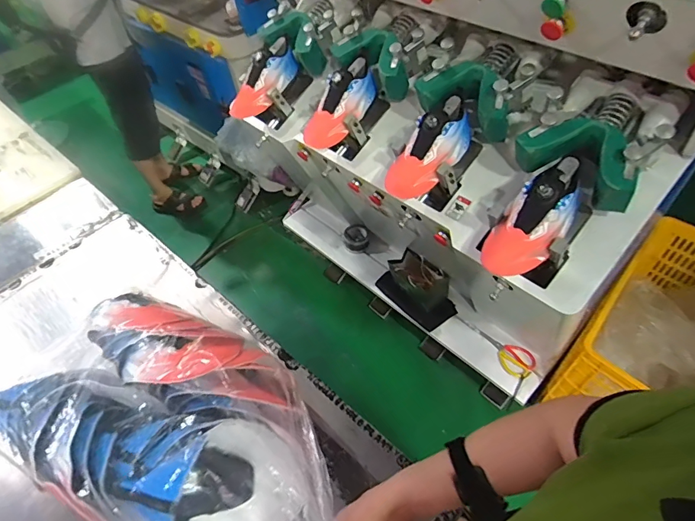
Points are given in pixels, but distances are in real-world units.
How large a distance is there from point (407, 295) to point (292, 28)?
95.2cm

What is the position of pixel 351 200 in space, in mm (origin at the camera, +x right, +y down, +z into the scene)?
(14, -213, 1556)

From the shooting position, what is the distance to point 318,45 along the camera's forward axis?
1240 mm

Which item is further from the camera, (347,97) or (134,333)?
(347,97)

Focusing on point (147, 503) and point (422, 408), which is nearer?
point (147, 503)

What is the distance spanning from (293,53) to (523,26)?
0.670 metres

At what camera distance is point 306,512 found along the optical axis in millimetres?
545

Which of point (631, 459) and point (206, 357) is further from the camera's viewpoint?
point (206, 357)

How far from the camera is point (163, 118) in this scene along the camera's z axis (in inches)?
96.70

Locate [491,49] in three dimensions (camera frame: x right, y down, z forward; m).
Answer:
(0.340, -0.498, 1.023)

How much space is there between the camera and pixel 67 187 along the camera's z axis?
123.1cm

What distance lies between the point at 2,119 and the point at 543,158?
5.588 ft

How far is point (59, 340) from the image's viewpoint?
89.9 cm

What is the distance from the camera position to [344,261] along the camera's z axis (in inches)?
69.16

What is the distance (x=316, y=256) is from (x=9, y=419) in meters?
1.391

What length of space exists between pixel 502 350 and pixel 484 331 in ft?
0.317

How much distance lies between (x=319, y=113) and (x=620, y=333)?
1.299 meters

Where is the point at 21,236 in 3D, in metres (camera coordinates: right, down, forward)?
(-0.846, -0.062, 1.124)

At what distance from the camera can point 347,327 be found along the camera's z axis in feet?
5.905

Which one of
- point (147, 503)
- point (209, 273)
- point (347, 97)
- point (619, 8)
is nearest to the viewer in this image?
point (147, 503)

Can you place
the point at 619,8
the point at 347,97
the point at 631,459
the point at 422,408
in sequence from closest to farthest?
the point at 631,459 → the point at 619,8 → the point at 347,97 → the point at 422,408

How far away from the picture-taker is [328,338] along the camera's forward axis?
5.600 ft

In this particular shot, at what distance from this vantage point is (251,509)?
64.8cm
